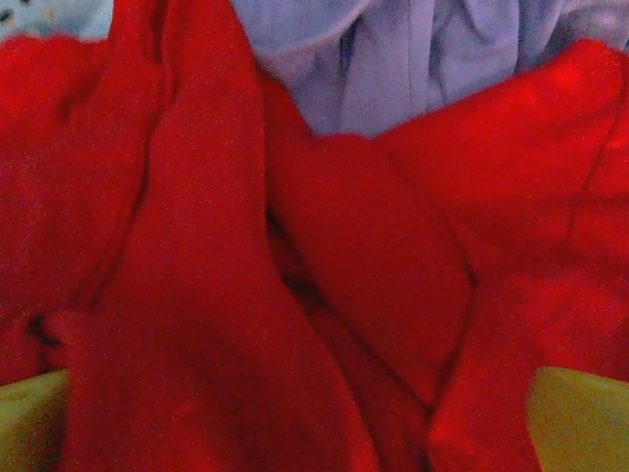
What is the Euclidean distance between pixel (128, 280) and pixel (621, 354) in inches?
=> That's roughly 5.2 inches.
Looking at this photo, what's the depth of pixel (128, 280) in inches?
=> About 4.8 inches.
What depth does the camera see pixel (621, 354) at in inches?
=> It's about 4.9 inches away.
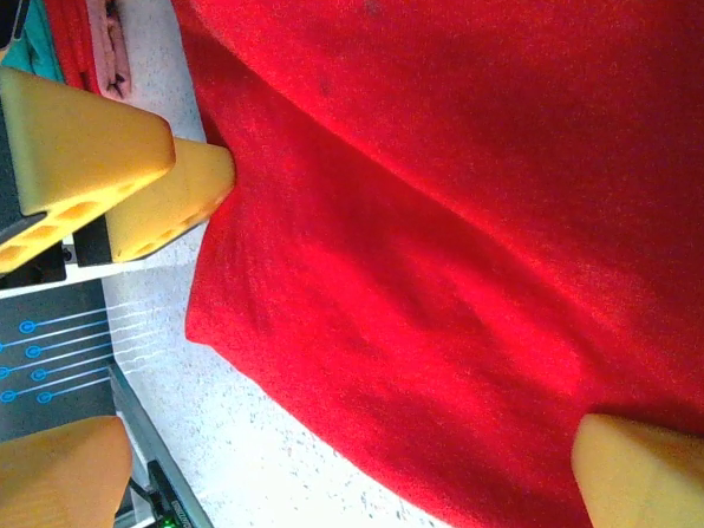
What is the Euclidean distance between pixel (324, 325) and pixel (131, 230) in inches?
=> That's roughly 3.6 inches.
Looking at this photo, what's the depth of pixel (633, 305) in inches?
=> About 3.2 inches.
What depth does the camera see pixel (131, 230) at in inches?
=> It's about 7.1 inches away.
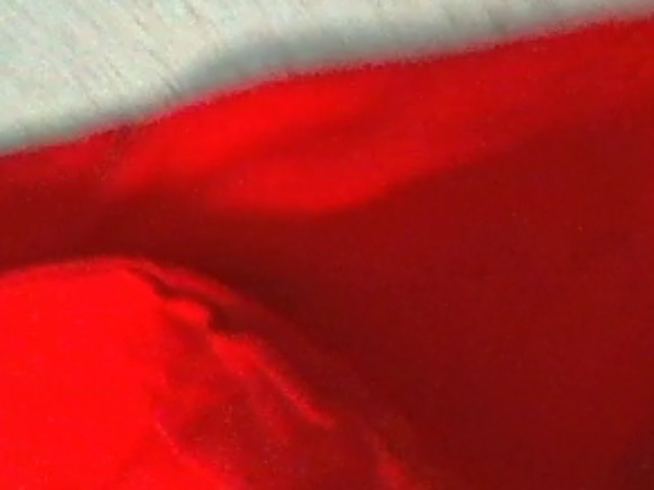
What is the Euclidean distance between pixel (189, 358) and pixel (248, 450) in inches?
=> That's roughly 1.3 inches.
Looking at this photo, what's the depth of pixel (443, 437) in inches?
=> About 7.8 inches.
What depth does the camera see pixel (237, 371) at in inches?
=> It's about 9.4 inches away.
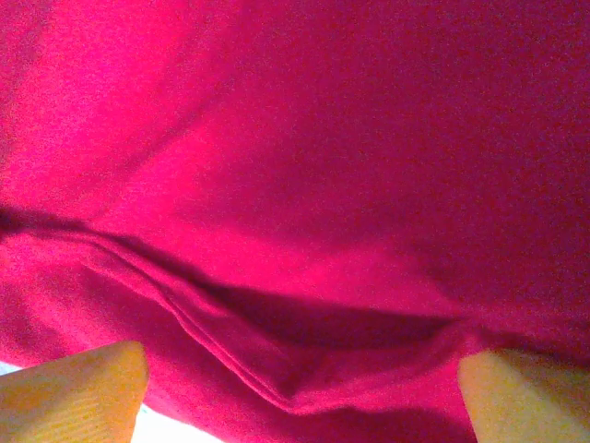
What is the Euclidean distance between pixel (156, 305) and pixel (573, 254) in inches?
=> That's roughly 5.4 inches.
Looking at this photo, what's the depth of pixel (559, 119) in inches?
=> About 2.9 inches.
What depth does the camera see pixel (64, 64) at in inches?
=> It's about 5.3 inches away.
